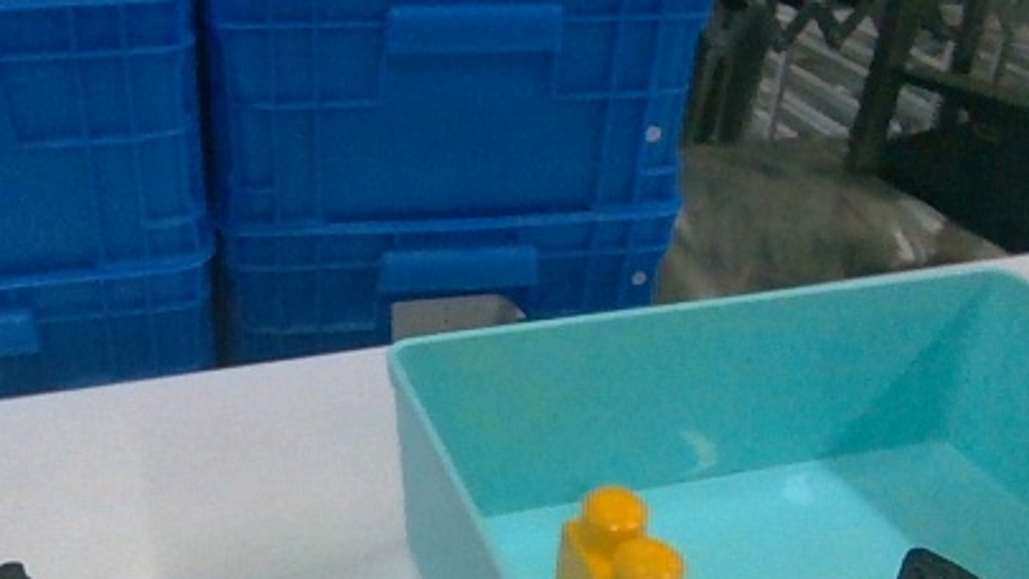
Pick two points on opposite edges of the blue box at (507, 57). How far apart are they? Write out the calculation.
True span: about 30.7 cm
Endpoints: (210, 79), (697, 43)
Apparent span = sqrt((697 - 210)^2 + (79 - 43)^2) = 488 px
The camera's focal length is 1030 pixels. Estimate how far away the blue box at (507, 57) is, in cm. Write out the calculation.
Distance = focal length * true span / apparent span = 1030 * 30.7 / 488 = 64.8 cm
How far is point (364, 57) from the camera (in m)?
0.614
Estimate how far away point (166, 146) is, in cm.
58.7
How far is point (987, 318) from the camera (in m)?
0.503
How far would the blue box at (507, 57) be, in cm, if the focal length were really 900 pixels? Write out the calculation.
Distance = focal length * true span / apparent span = 900 * 30.7 / 488 = 56.6 cm
